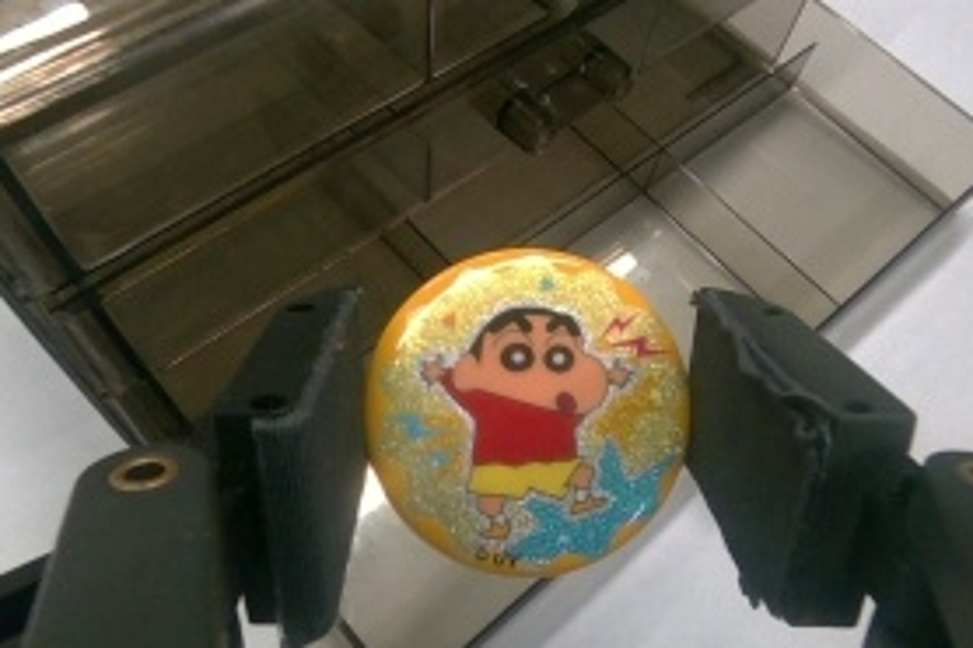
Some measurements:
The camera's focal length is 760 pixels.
The round badge measures 0.045 m across.
